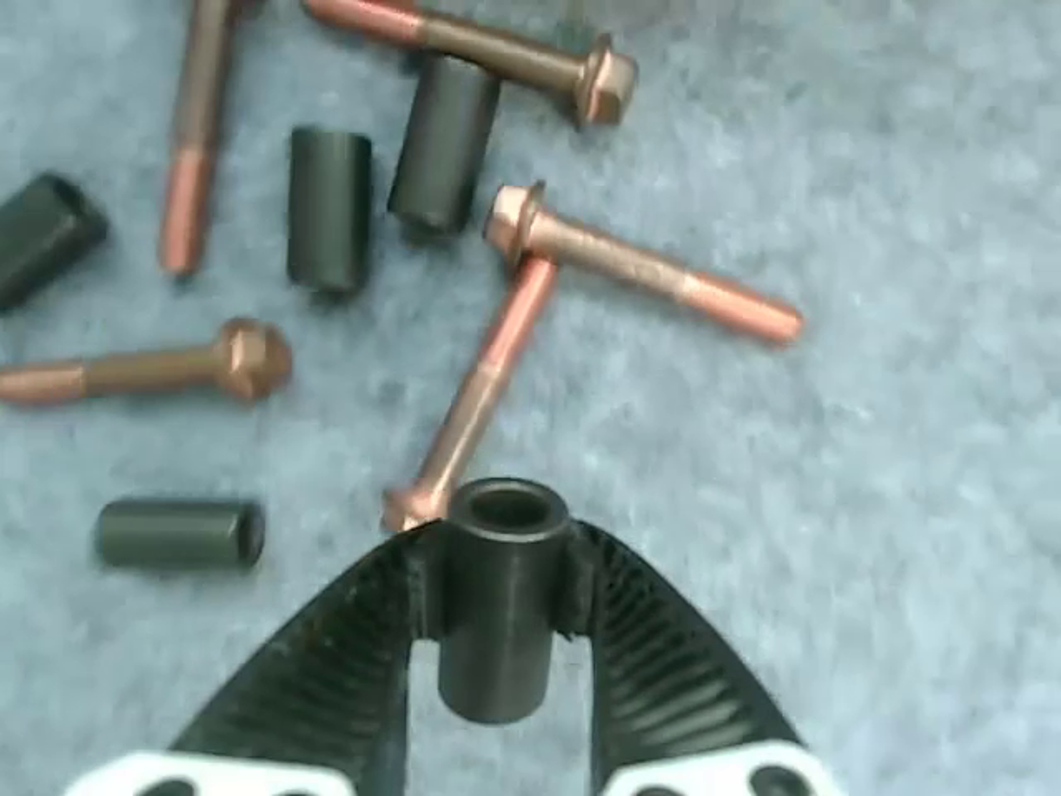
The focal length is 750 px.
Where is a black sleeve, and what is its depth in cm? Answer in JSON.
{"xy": [493, 606], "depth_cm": 11.4}
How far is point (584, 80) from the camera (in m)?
0.156
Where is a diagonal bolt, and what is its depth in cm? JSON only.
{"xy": [473, 388], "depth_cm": 17.2}
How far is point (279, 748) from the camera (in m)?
0.078
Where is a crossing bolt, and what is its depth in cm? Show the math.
Location: (649, 264)
Opposite edges: (491, 212), (754, 292)
Span in the image = sqrt((754 - 491)^2 + (292 - 212)^2) = 275 px
True span ≈ 6.1 cm
Distance = focal length * true span / span in the image = 750 * 6.1 / 275 = 16.6 cm
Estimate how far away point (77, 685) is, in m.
0.196
